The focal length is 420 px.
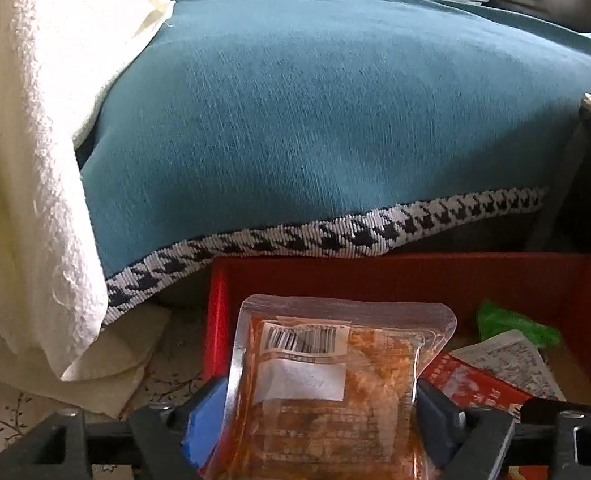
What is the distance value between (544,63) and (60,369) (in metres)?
0.402

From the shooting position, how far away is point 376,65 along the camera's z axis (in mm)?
229

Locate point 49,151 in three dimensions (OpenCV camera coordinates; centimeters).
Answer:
(-9.6, -3.7, 14.3)

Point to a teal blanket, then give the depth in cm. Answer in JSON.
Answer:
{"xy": [345, 121], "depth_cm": 21.7}

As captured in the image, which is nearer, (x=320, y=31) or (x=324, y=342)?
(x=324, y=342)

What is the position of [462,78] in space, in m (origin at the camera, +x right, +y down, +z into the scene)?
(0.105, -0.107, 0.244)

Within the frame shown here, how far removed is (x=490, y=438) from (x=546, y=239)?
33.0 cm

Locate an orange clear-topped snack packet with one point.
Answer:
[328, 404]

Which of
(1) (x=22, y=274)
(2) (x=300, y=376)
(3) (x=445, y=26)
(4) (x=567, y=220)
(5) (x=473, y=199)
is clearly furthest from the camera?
(3) (x=445, y=26)

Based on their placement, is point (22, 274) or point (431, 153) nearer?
point (22, 274)

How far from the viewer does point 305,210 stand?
0.215m

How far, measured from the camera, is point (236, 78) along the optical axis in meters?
0.210

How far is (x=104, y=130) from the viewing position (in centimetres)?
20.9

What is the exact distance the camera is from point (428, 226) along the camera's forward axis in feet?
0.818

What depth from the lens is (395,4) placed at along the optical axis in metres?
0.477

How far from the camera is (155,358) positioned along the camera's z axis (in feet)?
0.819

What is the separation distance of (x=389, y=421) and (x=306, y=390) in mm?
29

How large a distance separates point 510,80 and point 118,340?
31.6cm

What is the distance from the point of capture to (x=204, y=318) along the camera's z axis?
0.278 meters
